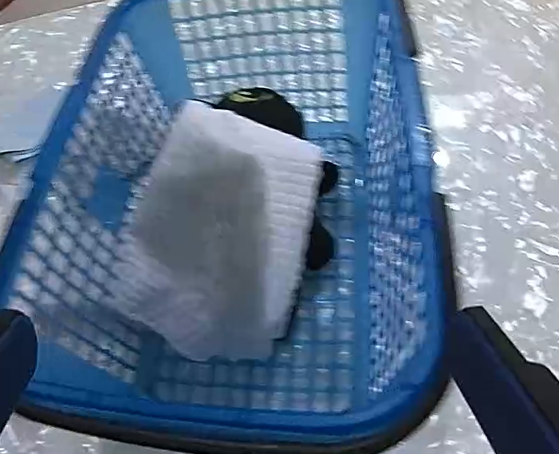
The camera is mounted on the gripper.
Question: From where this photo was taken, how far away is the spot at x=135, y=14 in cm? Roughly is fine. Format: JSON
Answer: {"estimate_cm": 27}

Question: From where this photo was taken, how far away is the spot at x=83, y=238 in cm? Roughly is fine. Format: JSON
Answer: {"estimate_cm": 23}

Question: From where this photo was taken, how far away is the spot at x=289, y=390 in cm? Roughly is fine. Format: JSON
Answer: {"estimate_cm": 26}

